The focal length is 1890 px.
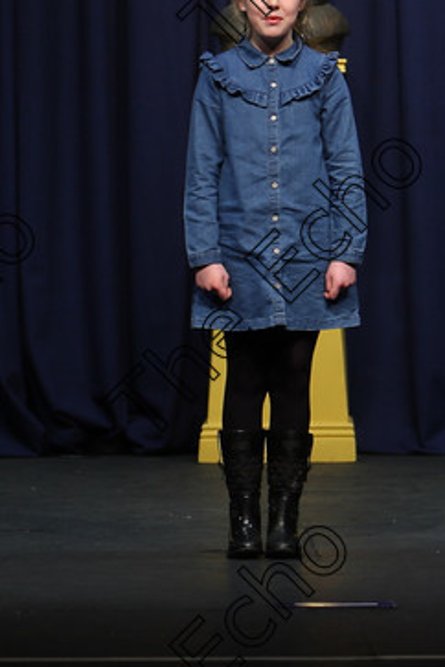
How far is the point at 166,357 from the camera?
17.0 ft

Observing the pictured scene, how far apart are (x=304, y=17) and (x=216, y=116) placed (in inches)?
43.7

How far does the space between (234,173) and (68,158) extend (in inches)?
62.8

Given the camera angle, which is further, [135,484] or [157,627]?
[135,484]

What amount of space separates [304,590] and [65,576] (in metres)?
0.47

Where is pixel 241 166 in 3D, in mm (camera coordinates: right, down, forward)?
(37, -323, 3646)

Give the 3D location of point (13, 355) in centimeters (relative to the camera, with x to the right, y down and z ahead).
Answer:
(-57, 6, 519)

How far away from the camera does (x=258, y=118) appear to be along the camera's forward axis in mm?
3639

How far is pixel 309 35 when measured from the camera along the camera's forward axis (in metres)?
4.71

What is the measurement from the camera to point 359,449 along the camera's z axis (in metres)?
5.21

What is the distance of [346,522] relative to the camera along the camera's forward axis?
4160 millimetres

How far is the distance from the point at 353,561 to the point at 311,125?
85cm

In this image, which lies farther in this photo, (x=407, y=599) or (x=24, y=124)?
(x=24, y=124)

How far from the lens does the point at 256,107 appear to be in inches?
143

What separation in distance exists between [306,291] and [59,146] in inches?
69.3

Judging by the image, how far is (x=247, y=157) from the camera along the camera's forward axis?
11.9 feet

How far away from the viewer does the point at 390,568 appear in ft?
12.0

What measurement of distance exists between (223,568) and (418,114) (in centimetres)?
190

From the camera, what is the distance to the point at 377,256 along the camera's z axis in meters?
5.18

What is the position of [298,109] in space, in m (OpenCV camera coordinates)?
(0.15, -0.44, 3.65)

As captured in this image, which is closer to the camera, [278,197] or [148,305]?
[278,197]
